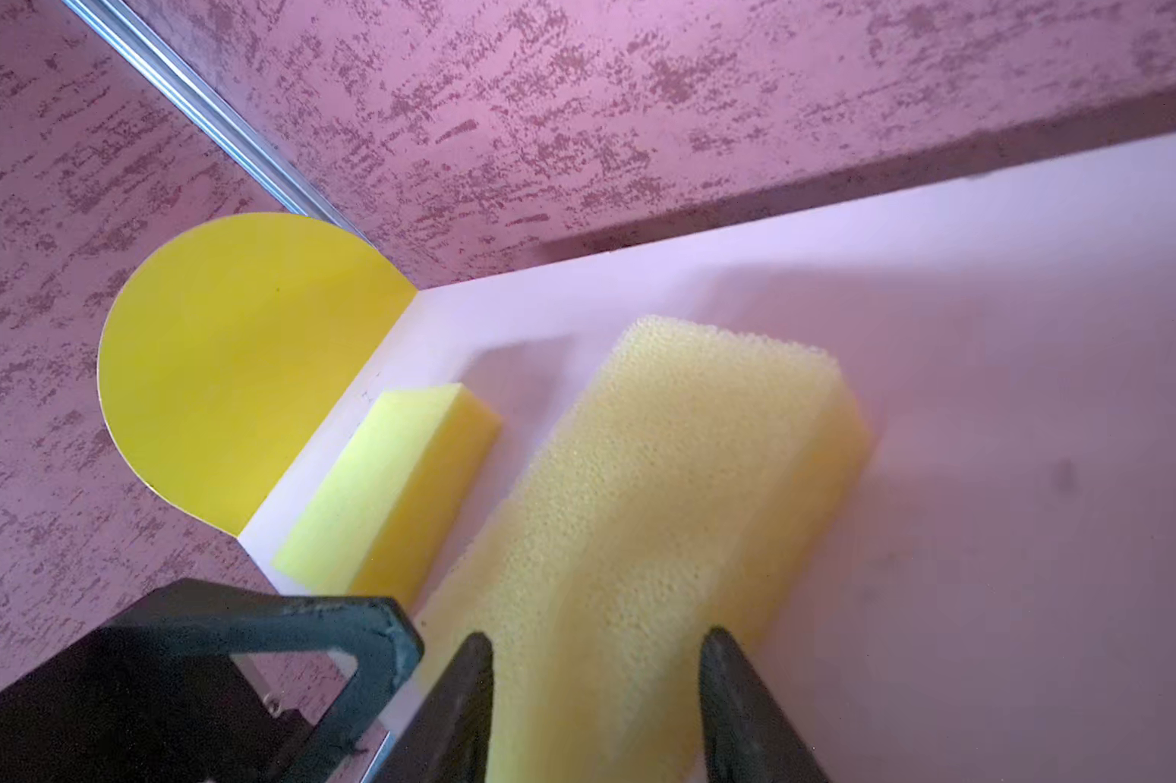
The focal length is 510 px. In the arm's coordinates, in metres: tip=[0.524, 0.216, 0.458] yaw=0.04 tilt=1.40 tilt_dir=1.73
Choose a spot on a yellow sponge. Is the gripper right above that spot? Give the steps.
Yellow sponge: pixel (366, 537)
Spot straight below the gripper: (624, 692)
Error right in the image ≈ -0.096 m
Error up in the image ≈ 0.066 m
Image right, in the arm's axes = (cos(yaw), sin(yaw)) = (cos(0.04), sin(0.04)) = (0.999, 0.040)
Image up, in the arm's axes = (-sin(yaw), cos(yaw)) = (-0.040, 0.999)
Move = error right * image right + error up * image up = -0.096 * (0.999, 0.040) + 0.066 * (-0.040, 0.999) = (-0.099, 0.062) m
Goal = tip + move = (0.524, 0.216) + (-0.099, 0.062) = (0.425, 0.278) m
Length of the move = sqrt((-0.099)^2 + 0.062^2) = 0.117 m
Lined up (within 0.02 m)? 0.117 >= 0.02, so no
